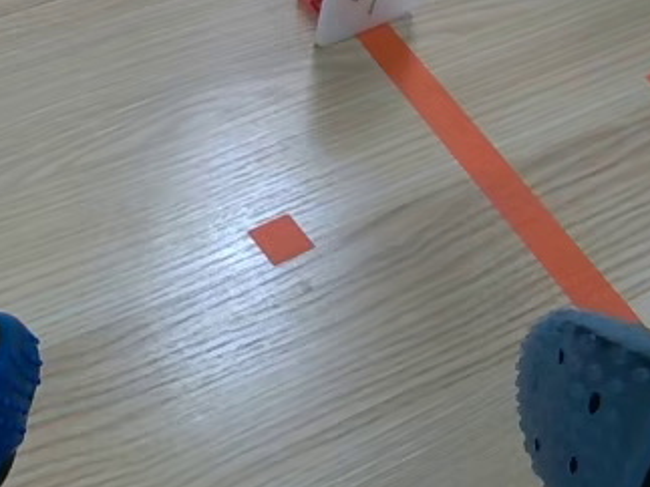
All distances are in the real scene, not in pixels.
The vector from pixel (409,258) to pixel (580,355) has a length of 224 mm.
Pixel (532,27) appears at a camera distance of 423 mm.
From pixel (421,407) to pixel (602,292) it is 96 mm.
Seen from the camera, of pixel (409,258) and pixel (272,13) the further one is pixel (272,13).
